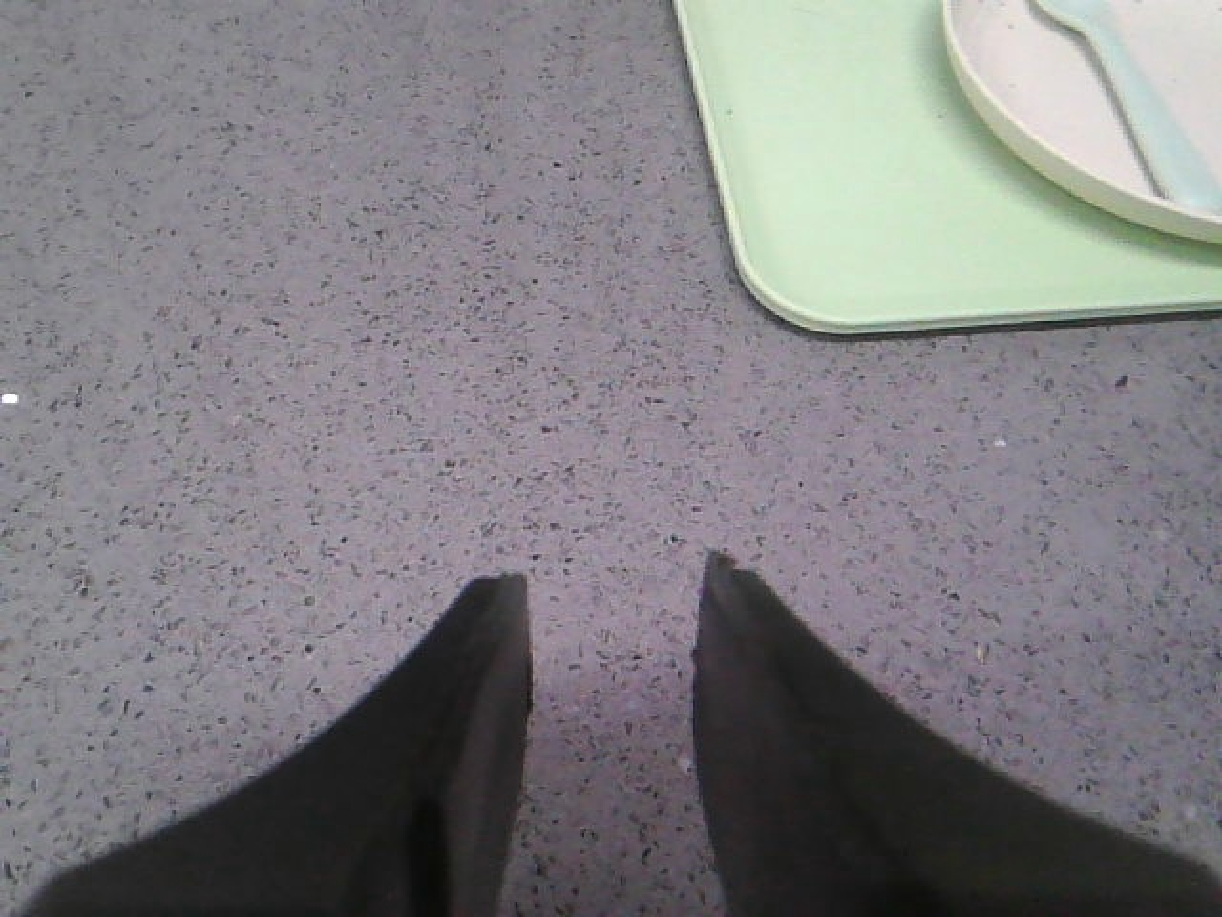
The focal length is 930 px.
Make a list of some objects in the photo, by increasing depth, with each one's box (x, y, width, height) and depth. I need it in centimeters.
- green cutting board: [676, 0, 546, 334], 35.6 cm
- light blue utensil: [1033, 0, 189, 212], 35.9 cm
- white plate: [943, 0, 279, 243], 39.1 cm

